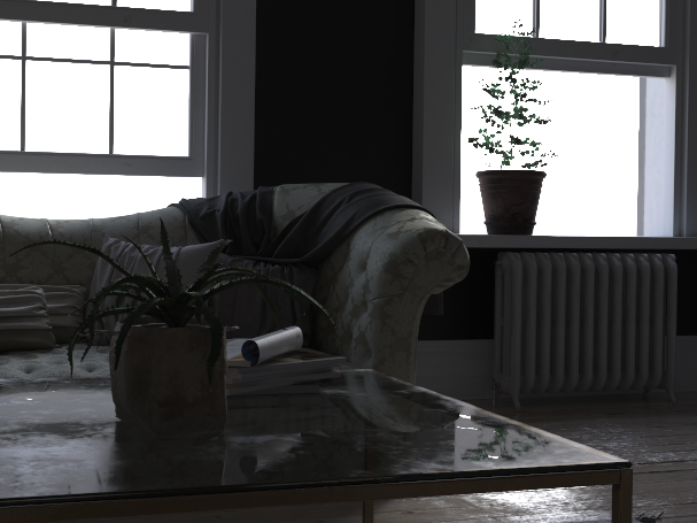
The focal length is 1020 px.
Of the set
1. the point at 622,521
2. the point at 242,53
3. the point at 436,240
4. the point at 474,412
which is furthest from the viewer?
the point at 242,53

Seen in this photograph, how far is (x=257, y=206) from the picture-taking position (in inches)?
176

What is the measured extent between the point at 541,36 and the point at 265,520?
11.4 ft

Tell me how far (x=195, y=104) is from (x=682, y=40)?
2917 mm

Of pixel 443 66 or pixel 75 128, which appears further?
pixel 443 66

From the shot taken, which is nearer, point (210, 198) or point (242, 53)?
point (210, 198)

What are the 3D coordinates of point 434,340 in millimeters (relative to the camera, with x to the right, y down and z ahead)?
(468, 433, 5659)

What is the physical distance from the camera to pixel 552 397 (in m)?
5.88

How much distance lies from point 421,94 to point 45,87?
6.45ft

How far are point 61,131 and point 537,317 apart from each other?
8.76 ft

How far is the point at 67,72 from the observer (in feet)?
15.9

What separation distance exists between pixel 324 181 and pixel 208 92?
794mm

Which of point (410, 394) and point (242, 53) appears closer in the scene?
point (410, 394)

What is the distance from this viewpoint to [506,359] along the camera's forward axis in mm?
5511

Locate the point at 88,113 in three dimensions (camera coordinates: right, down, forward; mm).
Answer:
(-1274, -728, 4902)

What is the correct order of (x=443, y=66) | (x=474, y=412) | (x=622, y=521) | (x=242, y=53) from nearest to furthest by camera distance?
(x=622, y=521)
(x=474, y=412)
(x=242, y=53)
(x=443, y=66)

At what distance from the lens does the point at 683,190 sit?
6079 millimetres

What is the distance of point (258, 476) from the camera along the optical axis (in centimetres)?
153

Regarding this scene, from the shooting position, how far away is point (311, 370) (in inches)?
90.3

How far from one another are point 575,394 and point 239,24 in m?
2.82

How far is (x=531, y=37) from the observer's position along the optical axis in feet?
18.7

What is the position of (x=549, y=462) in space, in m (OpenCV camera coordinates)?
(0.32, 0.32, 1.69)

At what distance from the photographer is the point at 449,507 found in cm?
351
